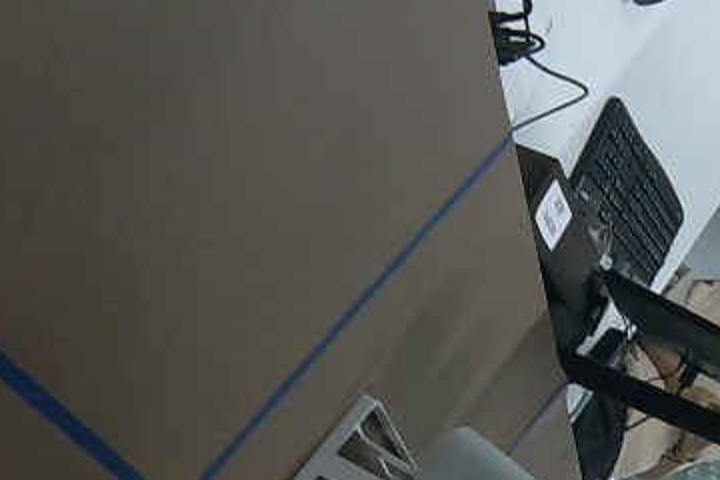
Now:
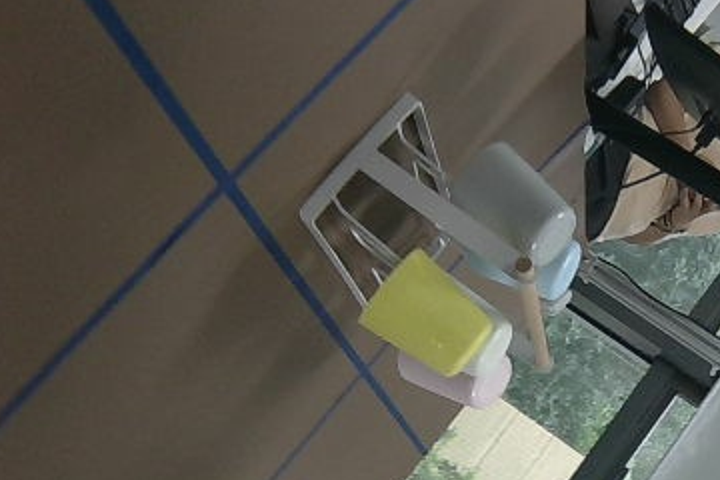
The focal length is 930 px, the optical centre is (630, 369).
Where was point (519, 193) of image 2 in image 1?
[483, 475]
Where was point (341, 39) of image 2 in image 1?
[283, 358]
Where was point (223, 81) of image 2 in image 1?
[159, 420]
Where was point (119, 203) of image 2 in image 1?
out of view
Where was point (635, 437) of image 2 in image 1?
out of view
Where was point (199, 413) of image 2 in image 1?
out of view
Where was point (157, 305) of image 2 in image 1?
out of view
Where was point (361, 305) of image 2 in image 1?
out of view
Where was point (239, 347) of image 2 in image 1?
out of view
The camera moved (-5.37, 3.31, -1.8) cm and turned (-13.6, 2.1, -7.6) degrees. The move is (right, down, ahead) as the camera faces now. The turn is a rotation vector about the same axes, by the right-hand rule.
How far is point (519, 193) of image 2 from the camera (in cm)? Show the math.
Same point in image 1: (483, 475)
Lens distortion: small
Corrected for the turn = (483, 475) rotated by (13.6, -2.1, 7.6) degrees = (449, 231)
Parallax in x = 449 - 519 = -70 px
Pixels from centre = 449 - 630 = -181 px
Depth = (focal length * move right - pixels from centre * move ahead) / parallax = (930 * (-5.37) - (-181) * (-1.8)) / (-70) = (-4994.1 - 325.8) / (-70) = -5319.9 / (-70) = 76.0 cm
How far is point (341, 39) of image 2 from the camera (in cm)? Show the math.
Same point in image 1: (283, 358)
Lens distortion: small
Corrected for the turn = (283, 358) rotated by (13.6, -2.1, 7.6) degrees = (249, 80)
Parallax in x = 249 - 341 = -92 px
Pixels from centre = 249 - 630 = -381 px
Depth = (focal length * move right - pixels from centre * move ahead) / parallax = (930 * (-5.37) - (-381) * (-1.8)) / (-92) = (-4994.1 - 685.8) / (-92) = -5679.9 / (-92) = 61.7 cm
